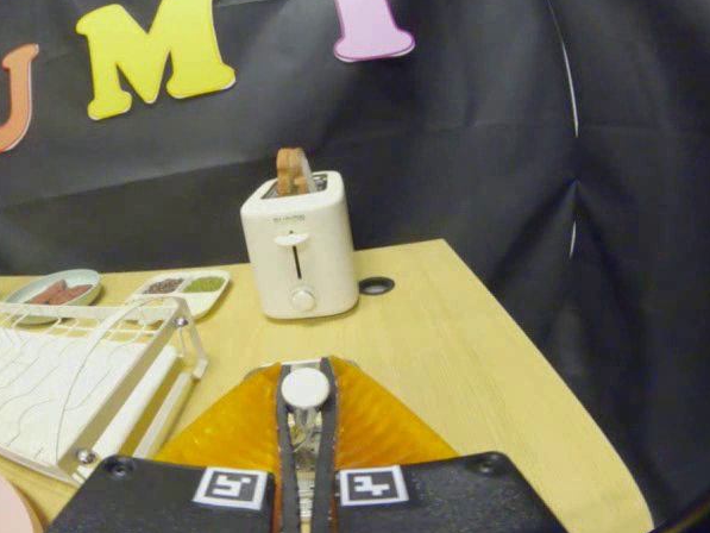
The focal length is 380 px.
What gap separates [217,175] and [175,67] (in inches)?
10.92

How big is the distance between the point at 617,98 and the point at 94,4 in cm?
112.7

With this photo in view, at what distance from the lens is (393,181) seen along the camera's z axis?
0.740 metres

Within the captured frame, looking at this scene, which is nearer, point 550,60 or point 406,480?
point 406,480

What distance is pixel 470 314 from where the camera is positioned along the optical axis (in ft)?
1.402

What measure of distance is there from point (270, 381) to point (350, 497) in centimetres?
7.3

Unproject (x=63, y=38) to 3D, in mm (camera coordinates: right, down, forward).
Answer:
(-648, -568, 515)

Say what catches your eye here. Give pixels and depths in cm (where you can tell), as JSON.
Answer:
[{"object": "white wire dish rack", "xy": [35, 371]}, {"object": "white toaster", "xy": [297, 246], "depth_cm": 41.5}, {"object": "wooden table", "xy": [463, 371], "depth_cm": 33.4}, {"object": "spoon", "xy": [305, 388], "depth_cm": 12.0}]

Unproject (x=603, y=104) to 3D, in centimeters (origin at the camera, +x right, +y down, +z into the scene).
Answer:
(50.7, -33.2, 56.7)

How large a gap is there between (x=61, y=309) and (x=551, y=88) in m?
0.959

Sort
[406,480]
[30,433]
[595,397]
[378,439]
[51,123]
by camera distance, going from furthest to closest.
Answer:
[595,397] > [51,123] > [30,433] > [378,439] > [406,480]

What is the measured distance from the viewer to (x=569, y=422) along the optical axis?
0.791ft

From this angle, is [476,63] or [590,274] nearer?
[476,63]

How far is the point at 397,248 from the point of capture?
0.662 metres

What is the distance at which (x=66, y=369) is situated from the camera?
1.102ft

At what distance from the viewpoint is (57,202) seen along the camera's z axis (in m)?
0.668

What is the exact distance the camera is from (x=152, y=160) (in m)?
0.665

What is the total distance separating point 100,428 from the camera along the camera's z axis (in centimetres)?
19.9
